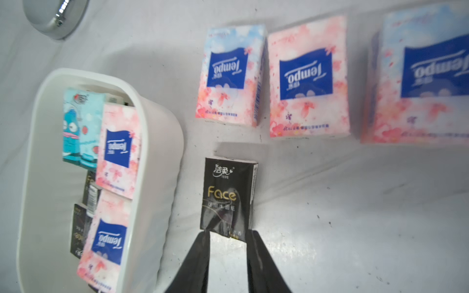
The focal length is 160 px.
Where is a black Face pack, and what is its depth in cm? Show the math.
Location: (230, 175)
Edge pixels: (223, 235), (232, 159)
Size in pixels = √((232 − 223)² + (235 − 159)²) = 77 px
True size ≈ 6.1 cm
Depth = focal length × true size ÷ size in pixels = 160 × 6.1 ÷ 77 = 12.7 cm
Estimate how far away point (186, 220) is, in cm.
18.0
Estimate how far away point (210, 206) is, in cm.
14.3
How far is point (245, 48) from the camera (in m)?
0.126
